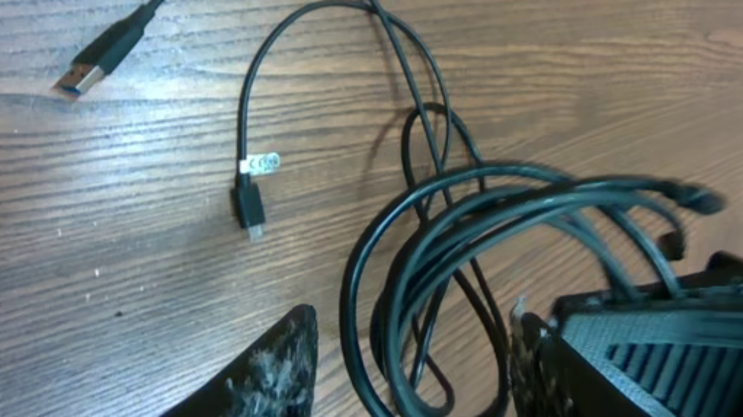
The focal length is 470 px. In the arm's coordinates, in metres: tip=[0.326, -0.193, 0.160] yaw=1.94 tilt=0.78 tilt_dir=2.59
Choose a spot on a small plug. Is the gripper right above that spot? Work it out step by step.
Small plug: pixel (98, 60)
Where the gripper would land: (203, 226)
Offset right in the image ≈ -0.043 m
Offset up in the image ≈ 0.075 m
Image right, in the arm's axes = (cos(yaw), sin(yaw)) = (cos(1.94), sin(1.94)) = (-0.361, 0.933)
Image up, in the arm's axes = (-sin(yaw), cos(yaw)) = (-0.933, -0.361)
Move = offset right * image right + offset up * image up = -0.043 * (-0.361, 0.933) + 0.075 * (-0.933, -0.361) = (-0.054, -0.067) m
New position = tip + move = (0.326, -0.193) + (-0.054, -0.067) = (0.272, -0.260) m
Distance to move = sqrt((-0.054)^2 + (-0.067)^2) = 0.086 m
Lined up (within 0.02 m)? 0.086 >= 0.02, so no
